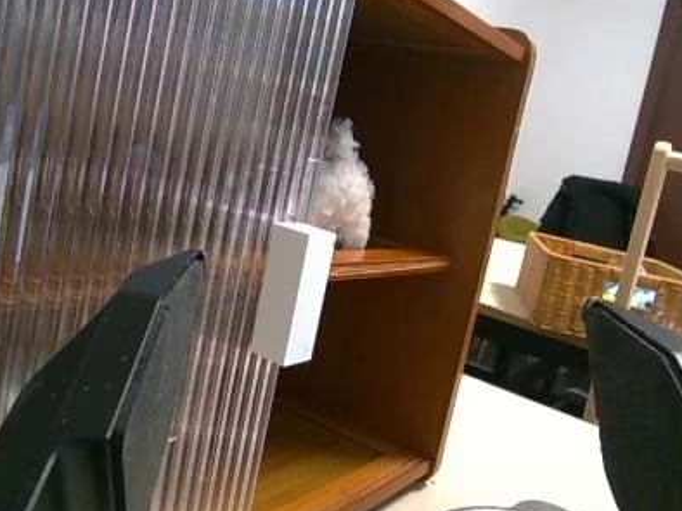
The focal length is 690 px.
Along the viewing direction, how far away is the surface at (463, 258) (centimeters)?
48.7 centimeters from the camera.

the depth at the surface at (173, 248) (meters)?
0.261 meters from the camera.

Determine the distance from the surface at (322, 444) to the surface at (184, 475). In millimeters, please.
Roughly 218 millimeters.

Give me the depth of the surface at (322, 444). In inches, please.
That's 19.9 inches.

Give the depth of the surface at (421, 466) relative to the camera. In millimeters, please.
The camera is 500 millimeters from the surface at (421, 466).

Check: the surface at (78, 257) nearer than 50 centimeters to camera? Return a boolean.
True

